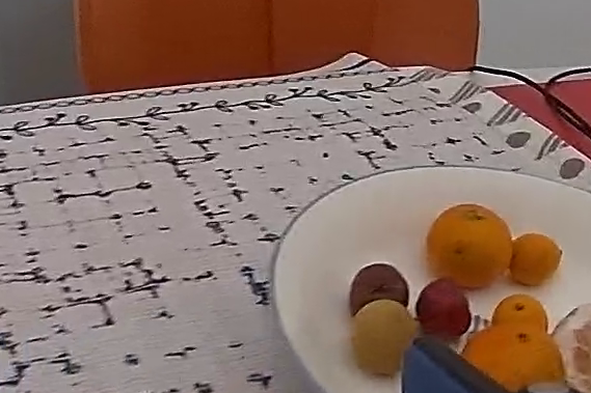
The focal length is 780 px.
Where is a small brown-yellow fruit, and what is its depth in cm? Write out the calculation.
Location: (383, 327)
Endpoints: (363, 368), (397, 303)
Apparent size = √((397 - 363)² + (368 - 303)²) = 73 px
Actual size ≈ 2.8 cm
Depth = focal length × actual size / apparent size = 780 × 2.8 / 73 = 29.9 cm
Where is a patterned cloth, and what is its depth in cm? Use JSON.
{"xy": [101, 239], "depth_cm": 35.9}
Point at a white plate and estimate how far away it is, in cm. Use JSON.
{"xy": [372, 219], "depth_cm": 33.7}
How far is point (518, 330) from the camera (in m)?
0.25
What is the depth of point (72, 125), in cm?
46.2
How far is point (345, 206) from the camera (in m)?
0.33
